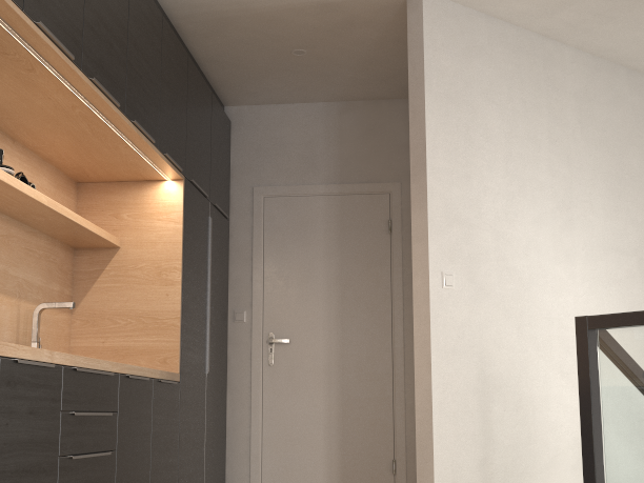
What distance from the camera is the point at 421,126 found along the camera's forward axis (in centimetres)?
451

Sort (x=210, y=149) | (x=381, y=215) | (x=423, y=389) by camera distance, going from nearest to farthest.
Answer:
(x=423, y=389), (x=210, y=149), (x=381, y=215)

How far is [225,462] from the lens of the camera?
5861mm

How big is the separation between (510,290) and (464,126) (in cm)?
85

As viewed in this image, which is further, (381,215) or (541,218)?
(381,215)

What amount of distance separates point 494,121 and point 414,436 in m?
2.08

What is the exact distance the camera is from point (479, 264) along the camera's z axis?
4587mm

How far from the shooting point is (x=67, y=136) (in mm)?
4171

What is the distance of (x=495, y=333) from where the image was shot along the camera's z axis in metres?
4.59

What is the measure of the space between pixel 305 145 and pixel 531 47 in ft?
5.59

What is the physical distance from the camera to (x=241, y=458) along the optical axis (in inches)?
231

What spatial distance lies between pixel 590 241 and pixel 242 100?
243cm

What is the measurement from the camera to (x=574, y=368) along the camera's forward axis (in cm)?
494

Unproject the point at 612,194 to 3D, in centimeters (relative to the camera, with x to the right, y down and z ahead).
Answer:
(165, -27, 539)

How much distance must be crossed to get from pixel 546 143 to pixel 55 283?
2688 millimetres

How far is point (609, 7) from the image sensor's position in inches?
191

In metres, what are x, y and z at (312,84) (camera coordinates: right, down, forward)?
(-0.06, -0.99, 5.91)

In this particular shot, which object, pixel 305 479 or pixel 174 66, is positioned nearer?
pixel 174 66

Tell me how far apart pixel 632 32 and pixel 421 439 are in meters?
2.54

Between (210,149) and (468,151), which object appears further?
(210,149)

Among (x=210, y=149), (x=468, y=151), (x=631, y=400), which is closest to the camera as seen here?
(x=631, y=400)

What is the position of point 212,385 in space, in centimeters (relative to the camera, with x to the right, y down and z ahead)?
(-65, 86, 552)

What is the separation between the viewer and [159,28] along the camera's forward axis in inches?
178
